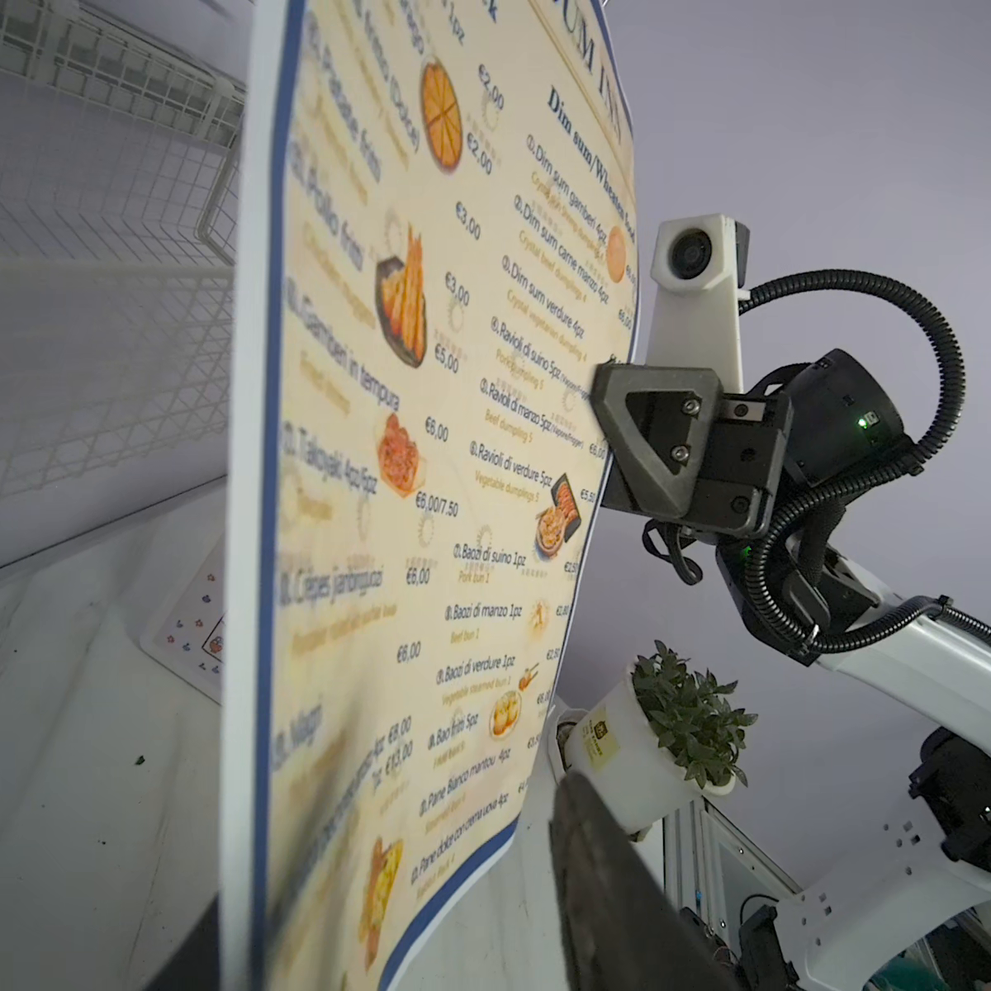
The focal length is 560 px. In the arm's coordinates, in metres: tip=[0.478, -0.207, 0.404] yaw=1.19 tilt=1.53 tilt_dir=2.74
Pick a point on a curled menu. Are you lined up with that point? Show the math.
Curled menu: pixel (438, 286)
Where the gripper would land if lowered vertically: (366, 885)
Error right in the image ≈ -0.039 m (measured parallel to the ground, though from here the point appears right of the landing spot)
Error up in the image ≈ 0.070 m
Image right, in the arm's axes = (cos(yaw), sin(yaw)) = (cos(1.19), sin(1.19)) = (0.372, 0.928)
Image up, in the arm's axes = (-sin(yaw), cos(yaw)) = (-0.928, 0.372)
Move = error right * image right + error up * image up = -0.039 * (0.372, 0.928) + 0.070 * (-0.928, 0.372) = (-0.079, -0.010) m
Goal = tip + move = (0.478, -0.207) + (-0.079, -0.010) = (0.399, -0.217) m
Length of the move = sqrt((-0.079)^2 + (-0.010)^2) = 0.080 m
Lined up (within 0.02 m)? 0.080 >= 0.02, so no
